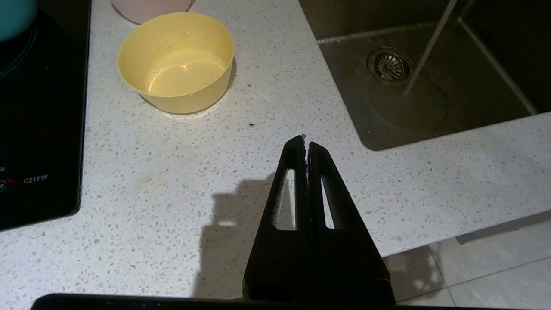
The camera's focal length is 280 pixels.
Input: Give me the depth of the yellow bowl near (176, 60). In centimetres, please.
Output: 35.8 centimetres, roughly.
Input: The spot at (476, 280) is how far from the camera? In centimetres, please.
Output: 92.4 centimetres or so.
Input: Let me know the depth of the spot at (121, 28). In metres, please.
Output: Somewhere near 0.393 metres.
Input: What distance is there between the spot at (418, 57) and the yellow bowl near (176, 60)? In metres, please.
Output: 0.591 metres
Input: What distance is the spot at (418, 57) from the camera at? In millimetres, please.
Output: It's 685 millimetres away.
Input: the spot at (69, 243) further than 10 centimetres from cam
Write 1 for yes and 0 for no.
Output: 1
